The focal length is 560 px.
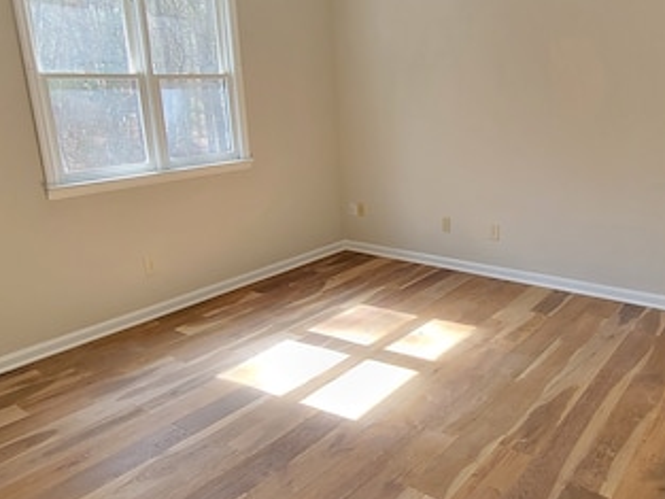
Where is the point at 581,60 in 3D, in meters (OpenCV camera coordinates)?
(1.62, -1.22, 3.40)

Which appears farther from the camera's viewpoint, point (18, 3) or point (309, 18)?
point (309, 18)

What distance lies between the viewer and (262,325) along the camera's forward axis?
359 centimetres

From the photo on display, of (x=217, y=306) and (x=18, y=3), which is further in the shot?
(x=217, y=306)

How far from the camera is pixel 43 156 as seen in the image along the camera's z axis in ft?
10.4

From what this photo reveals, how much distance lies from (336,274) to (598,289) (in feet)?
6.45

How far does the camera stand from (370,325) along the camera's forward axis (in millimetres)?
3465

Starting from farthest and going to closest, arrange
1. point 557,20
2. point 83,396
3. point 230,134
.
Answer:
point 230,134, point 557,20, point 83,396

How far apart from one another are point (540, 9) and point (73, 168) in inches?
120

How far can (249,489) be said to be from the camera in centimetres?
213

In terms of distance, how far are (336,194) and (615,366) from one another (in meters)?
2.92

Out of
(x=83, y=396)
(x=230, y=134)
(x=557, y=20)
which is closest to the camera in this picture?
(x=83, y=396)

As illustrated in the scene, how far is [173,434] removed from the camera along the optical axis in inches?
99.2

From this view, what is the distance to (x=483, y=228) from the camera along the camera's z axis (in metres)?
4.20

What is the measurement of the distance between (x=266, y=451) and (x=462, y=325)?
152cm

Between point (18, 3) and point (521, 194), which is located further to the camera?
point (521, 194)

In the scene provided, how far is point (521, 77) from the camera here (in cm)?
369

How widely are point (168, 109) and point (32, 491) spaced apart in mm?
2355

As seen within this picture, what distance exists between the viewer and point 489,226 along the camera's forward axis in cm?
415

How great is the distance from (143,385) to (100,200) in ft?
3.83

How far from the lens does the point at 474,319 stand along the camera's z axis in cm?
345

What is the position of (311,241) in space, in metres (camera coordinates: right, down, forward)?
(-0.15, -0.08, 4.90)

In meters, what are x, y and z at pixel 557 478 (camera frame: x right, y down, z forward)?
(0.85, 0.85, 2.01)
